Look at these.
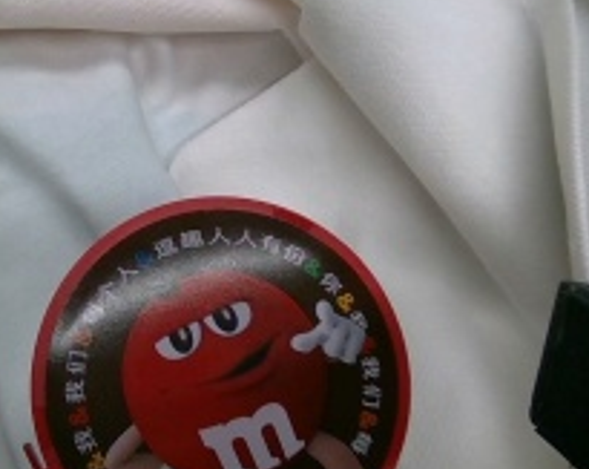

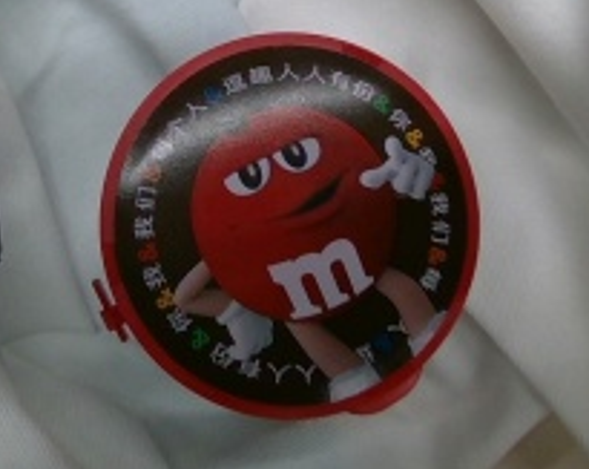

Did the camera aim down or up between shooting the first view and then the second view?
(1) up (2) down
2
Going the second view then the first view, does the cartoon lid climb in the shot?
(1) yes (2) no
2
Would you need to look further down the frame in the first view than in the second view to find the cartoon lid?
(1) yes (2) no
1
